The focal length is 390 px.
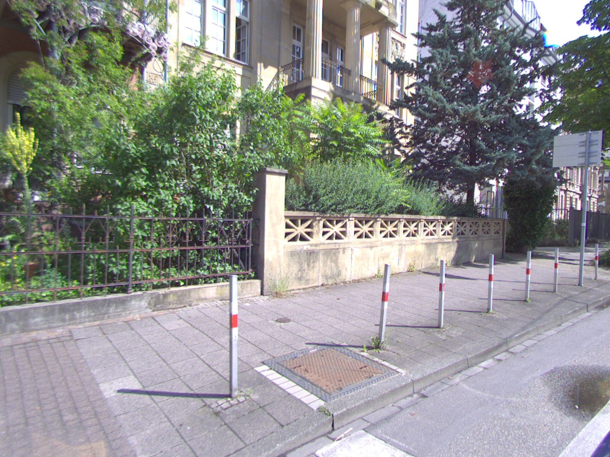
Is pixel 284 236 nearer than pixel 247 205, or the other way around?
pixel 247 205

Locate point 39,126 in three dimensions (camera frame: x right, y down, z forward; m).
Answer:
(-4.98, -1.86, 7.52)

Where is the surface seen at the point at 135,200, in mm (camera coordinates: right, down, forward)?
(-2446, -397, 5734)

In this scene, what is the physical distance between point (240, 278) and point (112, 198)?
218cm

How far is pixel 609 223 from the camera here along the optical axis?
27565 millimetres

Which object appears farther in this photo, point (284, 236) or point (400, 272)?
point (400, 272)

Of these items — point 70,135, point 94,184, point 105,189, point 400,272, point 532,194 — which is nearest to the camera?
point 105,189

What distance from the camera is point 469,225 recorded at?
11659 millimetres

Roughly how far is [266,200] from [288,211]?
1.78ft

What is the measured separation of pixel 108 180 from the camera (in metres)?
5.78

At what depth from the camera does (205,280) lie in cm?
601

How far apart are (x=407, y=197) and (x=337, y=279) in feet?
11.5

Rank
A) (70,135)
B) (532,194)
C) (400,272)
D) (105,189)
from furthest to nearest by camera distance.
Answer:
(532,194), (400,272), (70,135), (105,189)

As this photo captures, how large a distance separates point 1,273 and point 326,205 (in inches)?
196

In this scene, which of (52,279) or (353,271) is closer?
(52,279)

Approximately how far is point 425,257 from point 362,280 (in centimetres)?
278

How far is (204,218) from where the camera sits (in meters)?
5.95

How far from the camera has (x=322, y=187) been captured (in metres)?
7.40

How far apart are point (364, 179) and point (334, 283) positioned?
2.36 m

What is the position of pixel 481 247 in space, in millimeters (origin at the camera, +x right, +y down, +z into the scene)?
(5717, 596, 12268)

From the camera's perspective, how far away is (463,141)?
1192 centimetres

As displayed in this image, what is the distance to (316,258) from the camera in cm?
729

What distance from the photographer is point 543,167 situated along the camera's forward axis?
11.1 meters
